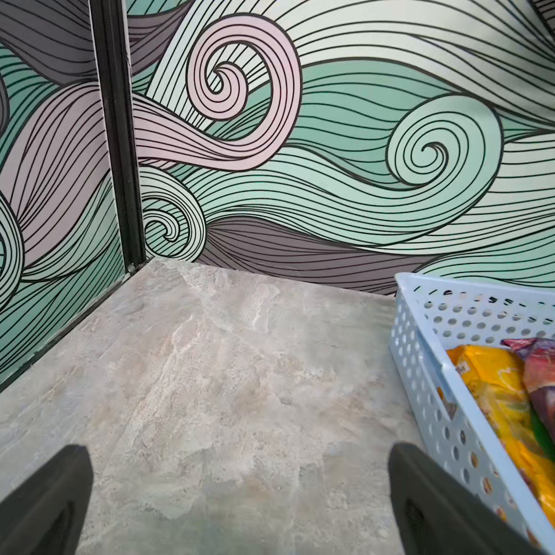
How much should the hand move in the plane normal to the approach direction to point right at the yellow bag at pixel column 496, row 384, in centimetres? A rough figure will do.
right by 20, down by 9

